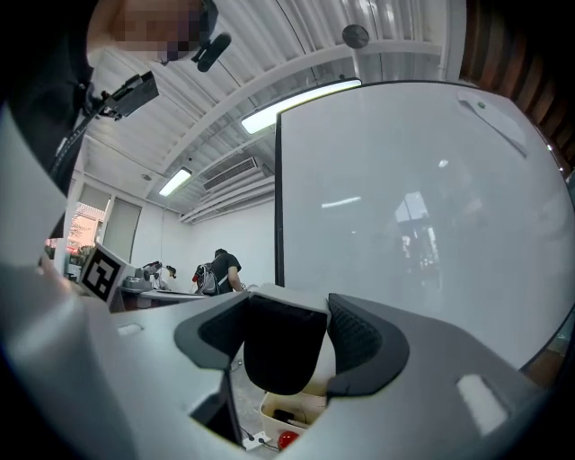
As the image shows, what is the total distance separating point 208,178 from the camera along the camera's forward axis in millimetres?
2371

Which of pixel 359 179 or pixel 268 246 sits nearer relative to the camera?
pixel 359 179

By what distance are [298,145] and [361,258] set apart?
303 millimetres

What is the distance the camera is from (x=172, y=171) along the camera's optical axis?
2.00 meters

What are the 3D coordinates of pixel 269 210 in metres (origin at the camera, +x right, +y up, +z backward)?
(-0.366, 0.316, -2.509)

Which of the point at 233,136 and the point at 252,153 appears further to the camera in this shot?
the point at 252,153

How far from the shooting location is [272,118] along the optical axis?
1096mm

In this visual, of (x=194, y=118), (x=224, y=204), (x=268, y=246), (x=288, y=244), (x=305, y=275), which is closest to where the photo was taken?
(x=305, y=275)

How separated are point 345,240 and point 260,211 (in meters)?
2.48

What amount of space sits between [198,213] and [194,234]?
0.83m

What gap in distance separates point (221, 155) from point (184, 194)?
5.658 ft

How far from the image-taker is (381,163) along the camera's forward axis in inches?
8.82

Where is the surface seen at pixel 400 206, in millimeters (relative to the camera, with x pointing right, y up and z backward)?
(191, 37, -195)

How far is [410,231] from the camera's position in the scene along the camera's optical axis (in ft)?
0.59

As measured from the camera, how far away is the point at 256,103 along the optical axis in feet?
3.89

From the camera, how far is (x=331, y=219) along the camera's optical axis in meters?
0.24

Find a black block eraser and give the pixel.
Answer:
[279, 356]

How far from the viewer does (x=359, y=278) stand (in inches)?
7.75
